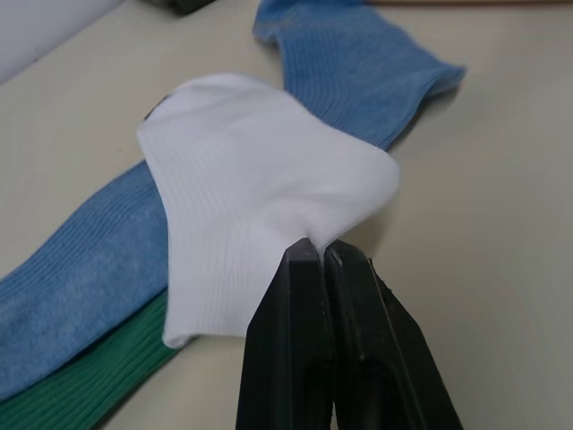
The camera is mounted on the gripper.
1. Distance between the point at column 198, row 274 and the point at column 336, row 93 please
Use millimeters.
121 millimeters or so.
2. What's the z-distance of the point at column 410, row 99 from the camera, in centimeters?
15.9 centimeters.
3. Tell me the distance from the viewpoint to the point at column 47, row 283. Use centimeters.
The point at column 47, row 283 sits about 15.5 centimeters away.
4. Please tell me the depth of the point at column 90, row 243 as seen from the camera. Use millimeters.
That's 161 millimeters.
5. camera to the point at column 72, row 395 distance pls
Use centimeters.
Roughly 12.3 centimeters from the viewpoint.
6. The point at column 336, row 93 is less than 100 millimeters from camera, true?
No
